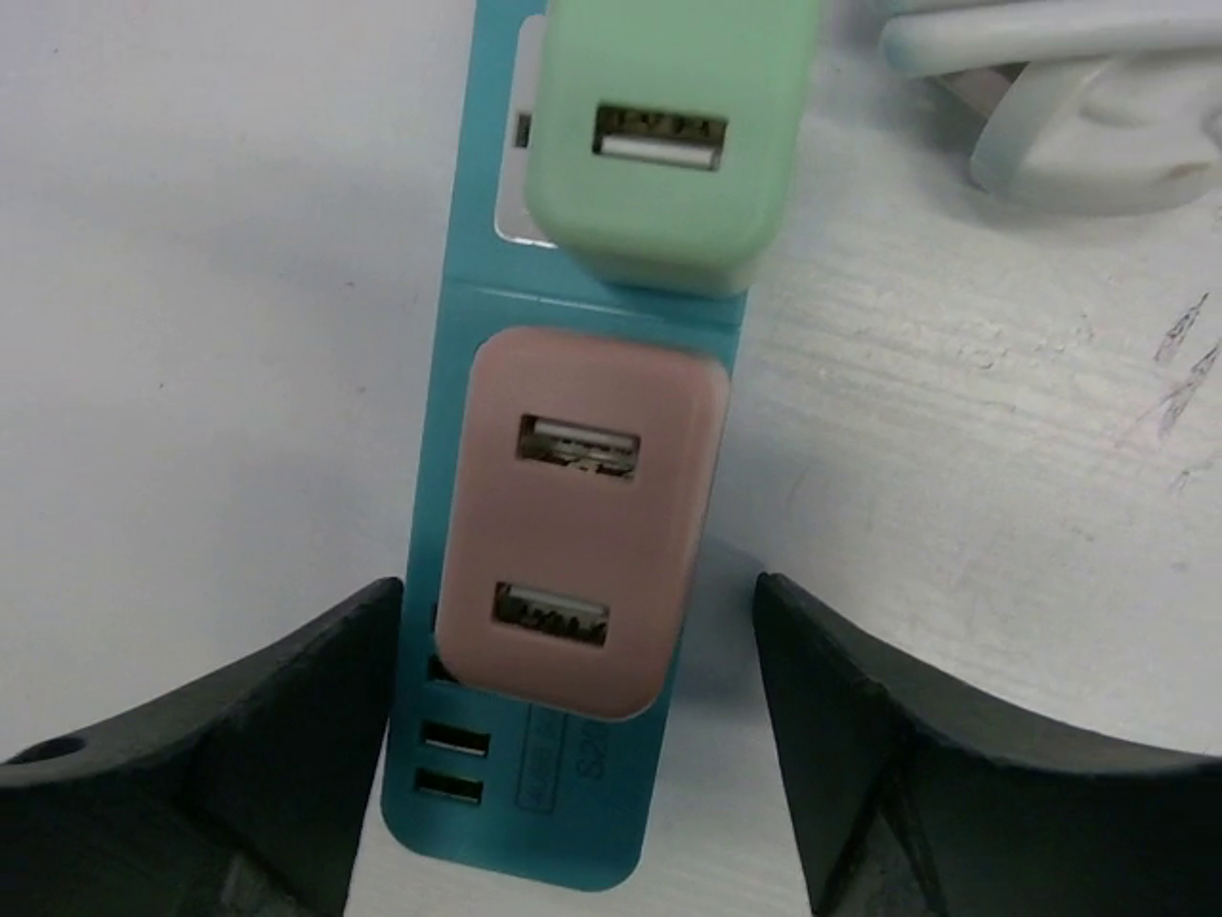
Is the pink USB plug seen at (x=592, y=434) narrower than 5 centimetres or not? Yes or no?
yes
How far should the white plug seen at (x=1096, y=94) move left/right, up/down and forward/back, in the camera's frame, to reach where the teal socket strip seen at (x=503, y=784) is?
9 centimetres left; 11 centimetres down; 2 centimetres forward
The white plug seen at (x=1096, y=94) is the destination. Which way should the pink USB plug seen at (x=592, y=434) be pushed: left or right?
right
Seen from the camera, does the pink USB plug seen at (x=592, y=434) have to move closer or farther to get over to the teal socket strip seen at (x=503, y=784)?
farther
